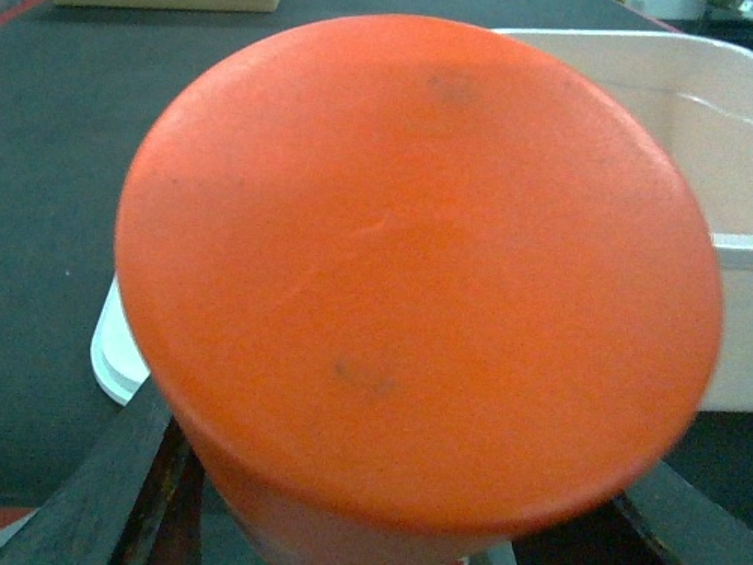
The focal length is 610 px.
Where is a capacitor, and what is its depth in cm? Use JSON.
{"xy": [420, 280], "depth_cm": 6.2}
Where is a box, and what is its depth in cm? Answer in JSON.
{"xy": [722, 143], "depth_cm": 48.5}
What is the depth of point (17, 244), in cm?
51.4
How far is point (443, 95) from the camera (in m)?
0.07
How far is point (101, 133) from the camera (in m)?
0.71
